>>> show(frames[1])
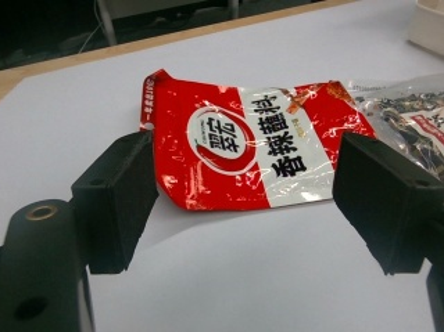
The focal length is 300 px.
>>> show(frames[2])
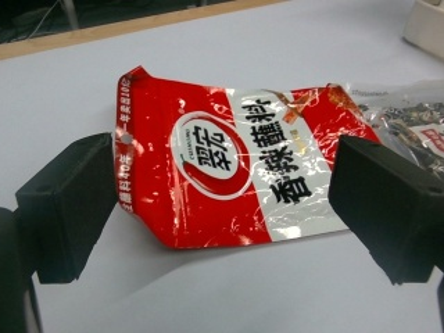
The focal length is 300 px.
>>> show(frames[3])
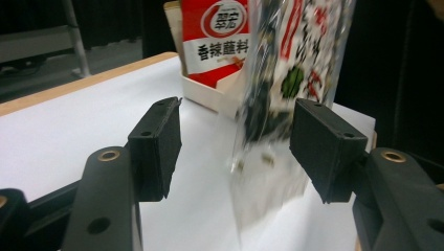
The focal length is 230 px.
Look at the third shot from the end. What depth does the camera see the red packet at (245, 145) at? Roughly 276 millimetres.
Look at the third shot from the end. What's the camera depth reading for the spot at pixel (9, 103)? About 340 millimetres.
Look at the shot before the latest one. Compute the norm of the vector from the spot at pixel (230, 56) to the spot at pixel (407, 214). It comes to 312 millimetres.
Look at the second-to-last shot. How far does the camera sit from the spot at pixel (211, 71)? It's roughly 329 millimetres from the lens.
